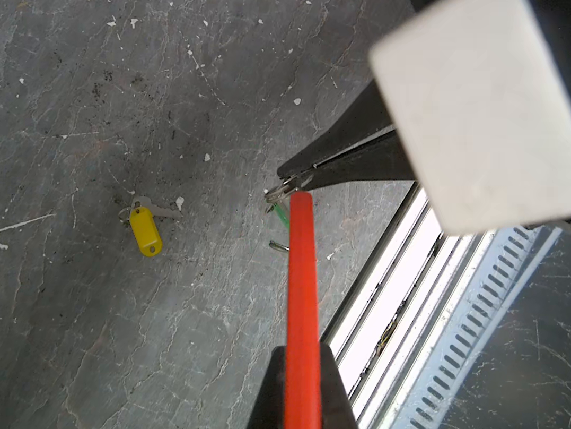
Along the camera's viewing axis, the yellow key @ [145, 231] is 15 in out.
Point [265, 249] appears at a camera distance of 15 in.
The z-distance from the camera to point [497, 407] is 14 in.
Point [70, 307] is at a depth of 15 in.
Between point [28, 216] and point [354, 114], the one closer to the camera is point [354, 114].
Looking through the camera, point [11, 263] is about 15 in away.
